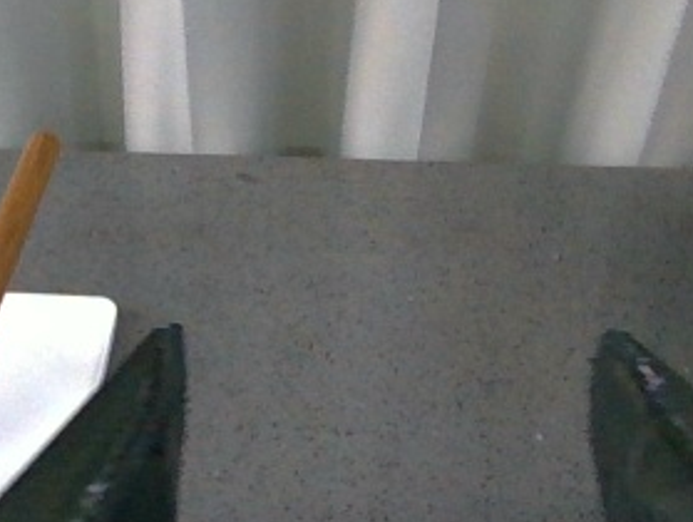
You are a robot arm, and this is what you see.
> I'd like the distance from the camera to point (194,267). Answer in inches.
roughly 21.8 in
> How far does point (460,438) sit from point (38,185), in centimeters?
roughly 22.2 cm
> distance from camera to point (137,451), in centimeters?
roughly 8.0 cm
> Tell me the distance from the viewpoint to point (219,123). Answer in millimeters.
roughly 644 mm
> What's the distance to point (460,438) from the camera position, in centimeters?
roughly 46.7 cm
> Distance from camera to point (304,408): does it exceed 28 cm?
yes
